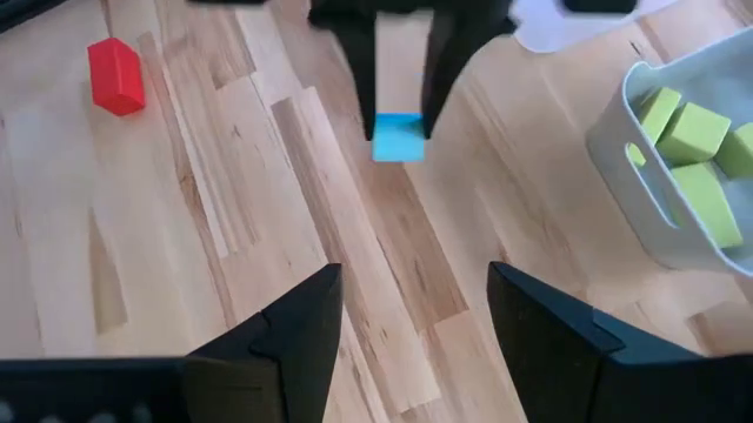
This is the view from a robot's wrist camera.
[request] How far must the end effector travel sideways and vertically to aim directly at the teal block at <398, 142>, in mm? Leave out the unit. Positive means right and up.
[reply] [-2, +16]
[request] How far is the teal block at <398, 142> beyond where the jaws currently end, along the gripper axis, in mm? Leave out the unit.
[reply] 125
[request] Do I correct left or right to get aligned with the yellow-green cube at <688, 145>?
[reply] right
[request] For alignment with the yellow-green rectangular block at <697, 180>, is a rightward move of the end effector required? Yes or no?
[reply] Yes.
